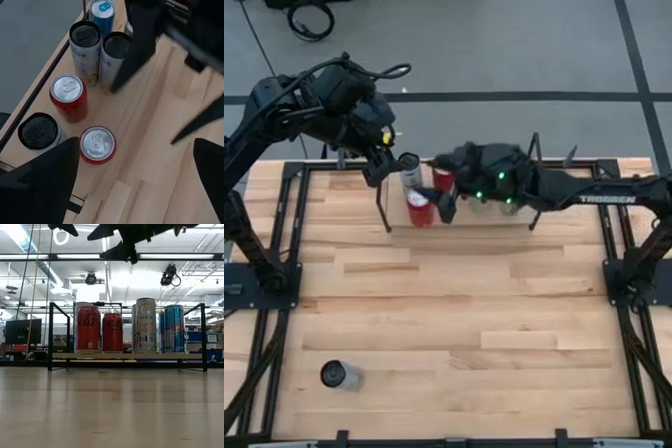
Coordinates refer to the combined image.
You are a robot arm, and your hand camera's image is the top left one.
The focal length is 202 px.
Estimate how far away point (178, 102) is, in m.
0.55
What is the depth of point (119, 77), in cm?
19.1
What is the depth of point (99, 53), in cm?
37.0
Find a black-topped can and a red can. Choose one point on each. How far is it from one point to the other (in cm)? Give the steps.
Black-topped can: pixel (40, 132), depth ≈ 28.4 cm
Red can: pixel (96, 144), depth ≈ 32.4 cm
Gap across the image ≈ 7.8 cm
Depth gap = 32.4 − 28.4 = 4.0 cm
Straight-line distance = √(gap across the image² + depth gap²) = √(7.8² + 4.0²) = 8.8 cm
